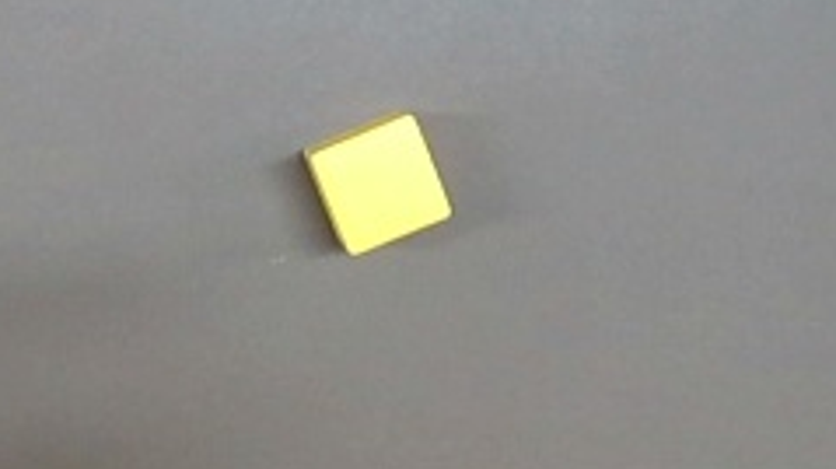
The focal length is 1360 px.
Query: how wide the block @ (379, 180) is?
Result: About 53 mm.
